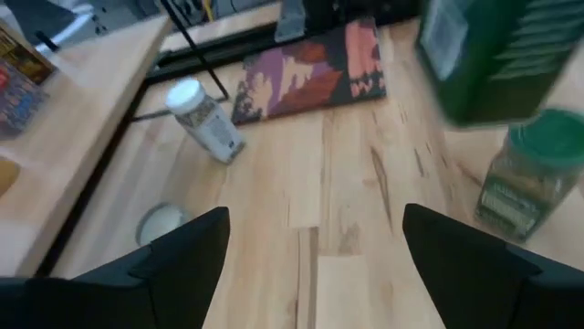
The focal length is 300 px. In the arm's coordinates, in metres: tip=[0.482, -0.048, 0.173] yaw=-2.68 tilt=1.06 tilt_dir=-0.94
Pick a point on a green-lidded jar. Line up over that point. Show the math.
Green-lidded jar: pixel (536, 167)
Where the gripper would land: (372, 321)
Gap right in the picture ≈ 0.115 m
Gap up in the picture ≈ 0.054 m
Picture right, in the arm's axes = (cos(yaw), sin(yaw)) = (cos(-2.68), sin(-2.68)) = (-0.895, -0.445)
Picture up, in the arm's axes = (-sin(yaw), cos(yaw)) = (0.445, -0.895)
Move = gap right × picture right + gap up × picture up = 0.115 × (-0.895, -0.445) + 0.054 × (0.445, -0.895) = (-0.079, -0.100) m
Target = tip + move = (0.482, -0.048) + (-0.079, -0.100) = (0.403, -0.148) m
Distance to move = √((-0.079)² + (-0.100)²) = 0.127 m
Lined up before moving (within 0.02 m)? 0.127 ≥ 0.02, so no
